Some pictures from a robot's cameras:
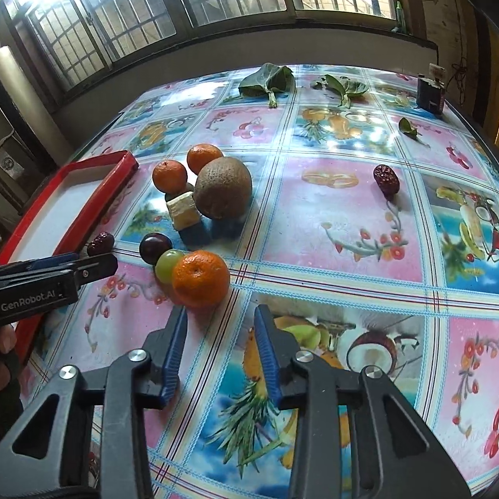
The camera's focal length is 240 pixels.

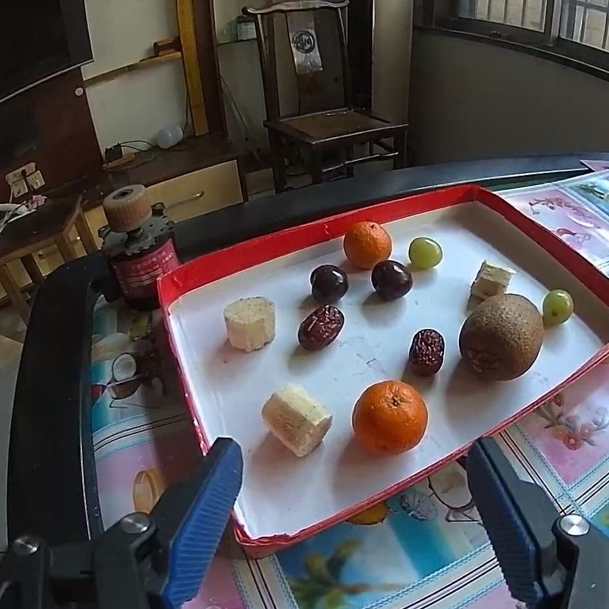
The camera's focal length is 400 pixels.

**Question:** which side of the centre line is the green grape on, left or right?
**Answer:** right

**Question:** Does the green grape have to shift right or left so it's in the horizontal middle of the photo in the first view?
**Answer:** right

